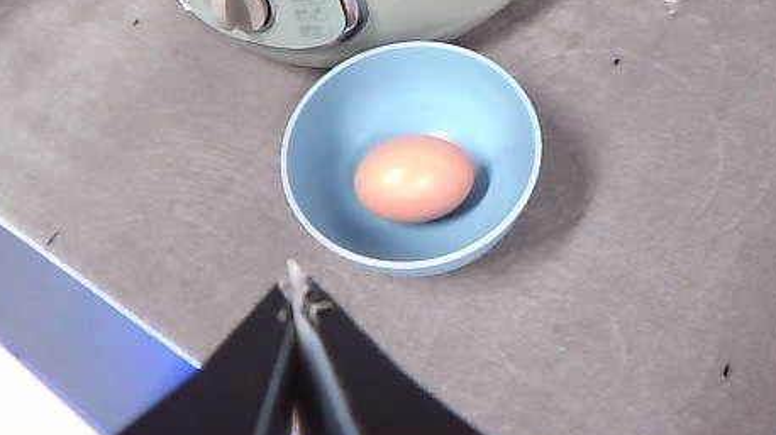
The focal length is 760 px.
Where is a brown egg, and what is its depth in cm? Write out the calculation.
Pixel: (415, 178)
Edges: (353, 178), (473, 178)
Size in the image = 473 - 353 = 120 px
Actual size ~ 5.8 cm
Depth = focal length * actual size / size in the image = 760 * 5.8 / 120 = 36.7 cm
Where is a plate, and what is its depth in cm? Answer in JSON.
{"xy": [317, 114], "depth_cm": 38.2}
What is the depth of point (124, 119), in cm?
47.5
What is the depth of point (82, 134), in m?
0.477
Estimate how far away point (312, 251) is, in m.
0.401
